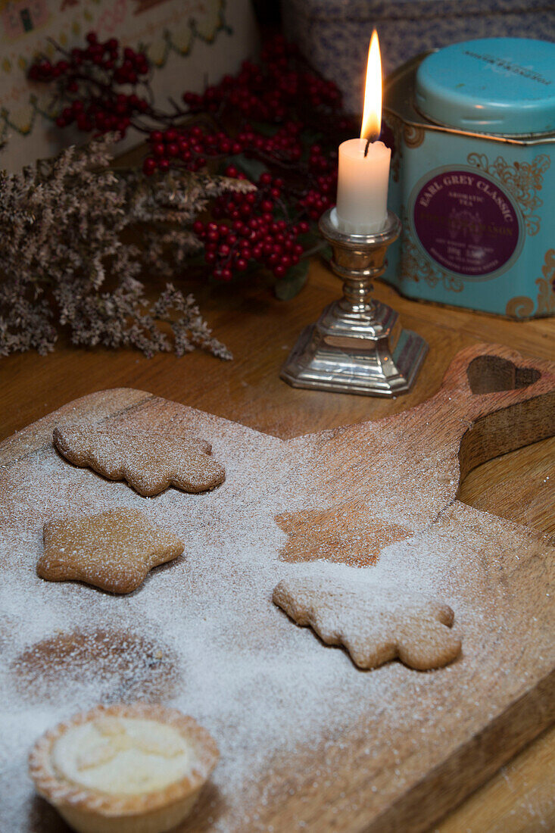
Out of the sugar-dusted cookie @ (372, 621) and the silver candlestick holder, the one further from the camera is the silver candlestick holder.
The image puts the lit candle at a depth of 616 millimetres.
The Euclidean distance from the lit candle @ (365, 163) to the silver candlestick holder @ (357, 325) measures 85 millimetres.
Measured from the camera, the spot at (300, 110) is 816 millimetres away.
